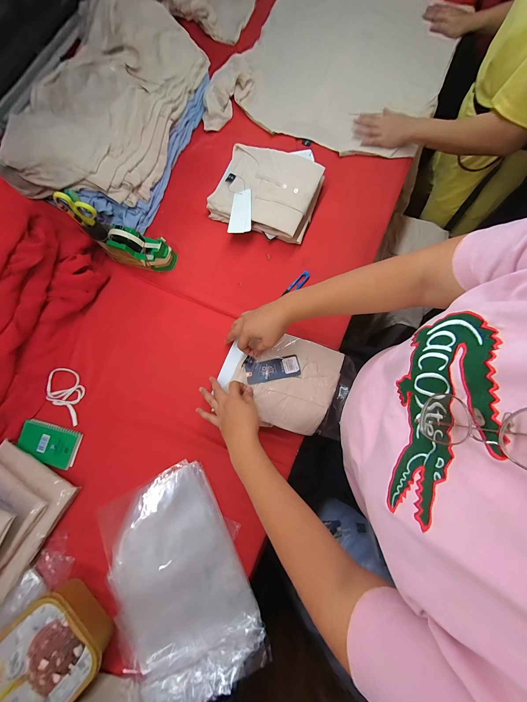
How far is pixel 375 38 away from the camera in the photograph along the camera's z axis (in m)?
0.802

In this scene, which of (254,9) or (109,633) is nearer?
(109,633)

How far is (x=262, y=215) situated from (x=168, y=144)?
35.7 centimetres

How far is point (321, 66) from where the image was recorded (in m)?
0.756

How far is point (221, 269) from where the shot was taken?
0.634 metres

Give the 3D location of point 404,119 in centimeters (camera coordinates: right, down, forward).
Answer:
(37.8, -62.1, 66.3)

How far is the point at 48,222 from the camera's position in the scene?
521 millimetres

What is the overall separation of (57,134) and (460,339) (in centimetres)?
89.2

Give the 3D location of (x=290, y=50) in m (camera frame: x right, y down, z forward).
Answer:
(0.085, -0.944, 0.776)

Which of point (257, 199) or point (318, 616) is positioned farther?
point (257, 199)

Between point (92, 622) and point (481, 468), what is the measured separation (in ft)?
2.342

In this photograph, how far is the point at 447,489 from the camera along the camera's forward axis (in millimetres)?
204

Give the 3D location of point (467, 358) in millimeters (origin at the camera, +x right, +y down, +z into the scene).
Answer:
(178, 6, 216)

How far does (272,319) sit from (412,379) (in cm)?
26.7

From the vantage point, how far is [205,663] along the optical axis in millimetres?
456

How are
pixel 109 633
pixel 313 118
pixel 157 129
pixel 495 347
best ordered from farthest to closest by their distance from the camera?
pixel 313 118 > pixel 157 129 > pixel 109 633 > pixel 495 347

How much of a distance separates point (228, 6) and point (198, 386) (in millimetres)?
1228

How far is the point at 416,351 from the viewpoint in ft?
0.893

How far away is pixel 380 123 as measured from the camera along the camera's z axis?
68.1 centimetres

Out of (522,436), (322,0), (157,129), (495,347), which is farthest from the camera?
(322,0)

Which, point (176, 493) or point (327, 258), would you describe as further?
point (327, 258)

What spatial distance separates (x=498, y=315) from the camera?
8.33 inches

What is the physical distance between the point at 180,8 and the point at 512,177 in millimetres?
1178
